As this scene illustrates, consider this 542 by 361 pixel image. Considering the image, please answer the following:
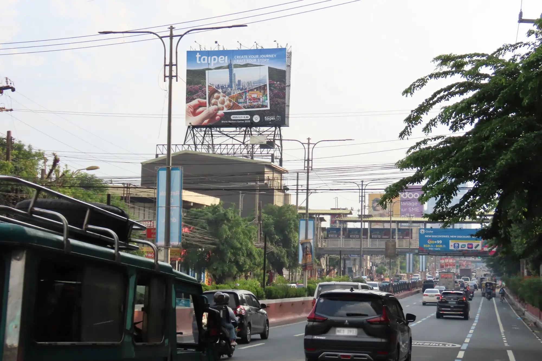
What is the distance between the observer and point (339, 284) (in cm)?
2659

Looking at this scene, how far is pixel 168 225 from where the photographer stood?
2408 cm

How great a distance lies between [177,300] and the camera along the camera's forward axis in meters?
6.37

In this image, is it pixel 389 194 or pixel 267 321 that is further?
pixel 267 321

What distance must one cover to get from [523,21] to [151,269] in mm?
16037

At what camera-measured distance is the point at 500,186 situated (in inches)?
609

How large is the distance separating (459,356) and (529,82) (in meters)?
7.56

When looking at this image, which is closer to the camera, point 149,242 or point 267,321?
point 149,242

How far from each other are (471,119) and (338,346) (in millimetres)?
7408

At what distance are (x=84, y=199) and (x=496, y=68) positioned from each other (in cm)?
3339

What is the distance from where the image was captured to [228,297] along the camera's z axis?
13352mm

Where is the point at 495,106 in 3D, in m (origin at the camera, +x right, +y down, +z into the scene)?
(5.38, -1.76, 16.09)

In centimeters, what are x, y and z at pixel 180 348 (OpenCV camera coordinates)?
(-93, 173, 692)

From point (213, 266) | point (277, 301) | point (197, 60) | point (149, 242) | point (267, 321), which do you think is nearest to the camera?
point (149, 242)

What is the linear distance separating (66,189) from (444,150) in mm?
28852

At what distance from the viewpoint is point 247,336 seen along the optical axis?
66.9ft

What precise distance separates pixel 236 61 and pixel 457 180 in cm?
5238

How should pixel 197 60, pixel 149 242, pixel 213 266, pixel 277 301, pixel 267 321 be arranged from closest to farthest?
pixel 149 242 → pixel 267 321 → pixel 277 301 → pixel 213 266 → pixel 197 60

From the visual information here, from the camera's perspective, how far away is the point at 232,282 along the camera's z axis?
41.6 meters

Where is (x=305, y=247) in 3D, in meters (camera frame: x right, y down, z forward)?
(2.18, 4.26, 42.41)

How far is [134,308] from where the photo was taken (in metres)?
5.43

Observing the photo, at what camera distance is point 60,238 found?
4402 millimetres

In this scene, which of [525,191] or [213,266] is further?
[213,266]
